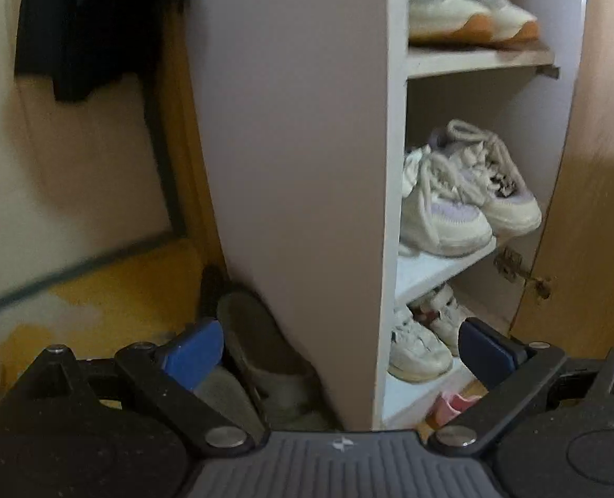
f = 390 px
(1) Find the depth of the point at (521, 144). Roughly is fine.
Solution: 41 cm
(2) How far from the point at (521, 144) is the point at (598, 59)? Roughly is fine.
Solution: 15 cm
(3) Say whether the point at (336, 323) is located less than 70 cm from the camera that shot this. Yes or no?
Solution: Yes
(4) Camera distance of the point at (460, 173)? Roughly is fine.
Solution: 37 cm
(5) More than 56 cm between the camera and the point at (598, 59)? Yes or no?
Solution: No
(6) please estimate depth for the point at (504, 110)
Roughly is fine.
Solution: 41 cm
